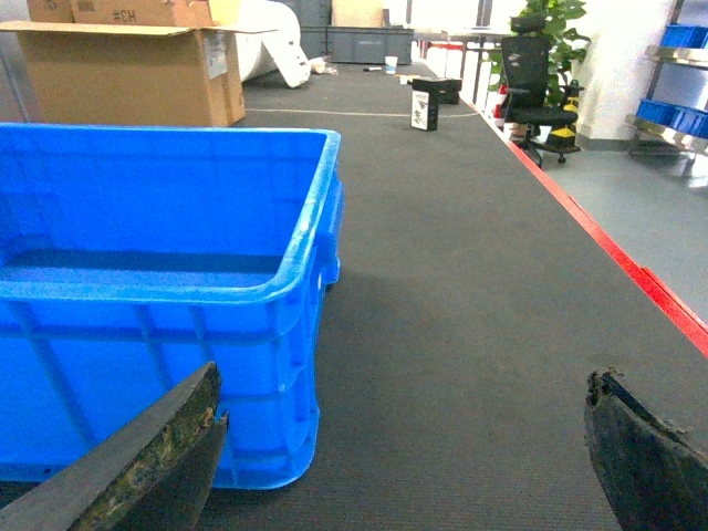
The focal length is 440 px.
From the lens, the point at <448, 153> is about 107.7cm away.
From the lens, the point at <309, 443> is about 31.5cm away.
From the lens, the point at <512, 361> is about 43.0cm away.
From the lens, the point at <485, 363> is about 42.6cm away.
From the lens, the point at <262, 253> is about 56.5cm away.
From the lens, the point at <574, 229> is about 71.9cm away.
